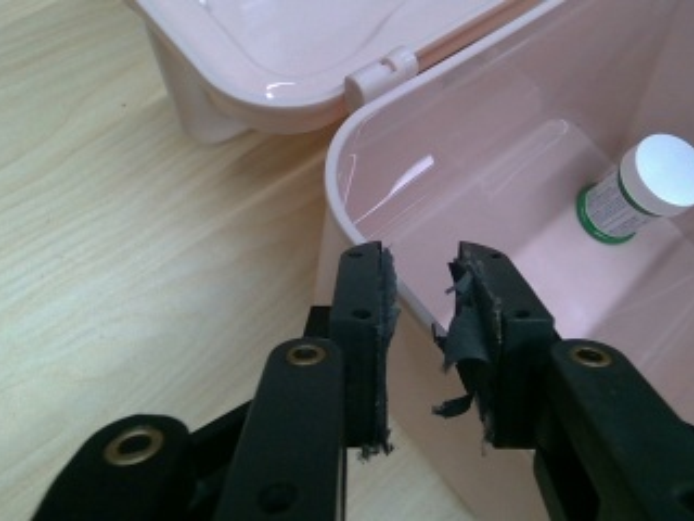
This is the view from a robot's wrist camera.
Is the camera more than 17 centimetres away from the spot at pixel (530, 350)? Answer in JSON. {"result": false}
Is the camera more than 10 centimetres away from the spot at pixel (241, 391)? Answer in JSON. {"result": true}
Is the camera more than 3.8 centimetres away from the spot at pixel (523, 374)? Answer in JSON. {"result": true}
Is the camera more than 30 centimetres away from the spot at pixel (35, 144)? Answer in JSON. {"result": false}
